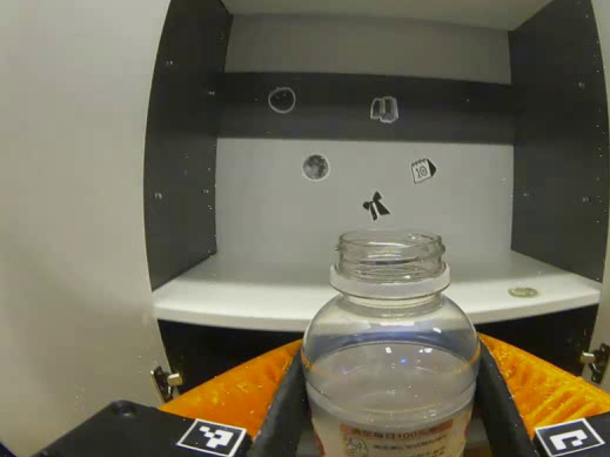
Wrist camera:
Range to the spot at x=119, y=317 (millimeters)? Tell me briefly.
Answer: 274mm from the camera.
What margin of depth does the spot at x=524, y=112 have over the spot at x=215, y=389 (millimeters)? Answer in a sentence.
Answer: I'd say 373mm.
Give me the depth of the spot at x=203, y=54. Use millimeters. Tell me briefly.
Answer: 447mm.
